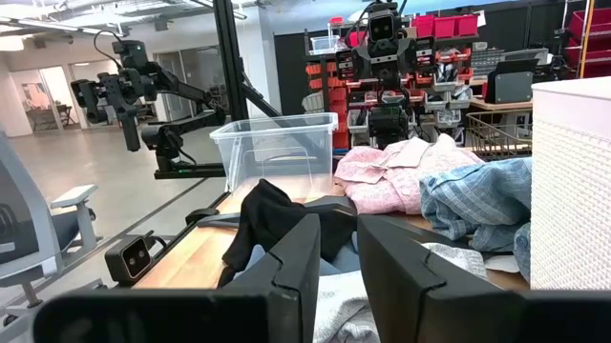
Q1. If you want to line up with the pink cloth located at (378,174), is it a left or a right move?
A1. right

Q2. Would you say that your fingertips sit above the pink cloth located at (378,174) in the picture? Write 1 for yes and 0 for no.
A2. 0

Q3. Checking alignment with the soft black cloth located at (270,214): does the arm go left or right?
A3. left

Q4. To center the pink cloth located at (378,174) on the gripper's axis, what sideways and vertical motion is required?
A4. right 10.7cm, down 12.5cm

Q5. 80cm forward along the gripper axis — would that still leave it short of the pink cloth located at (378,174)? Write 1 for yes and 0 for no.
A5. 0

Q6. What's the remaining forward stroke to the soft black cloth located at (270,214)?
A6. 23.1cm

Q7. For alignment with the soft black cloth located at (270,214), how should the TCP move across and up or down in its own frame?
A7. left 5.3cm, down 11.9cm

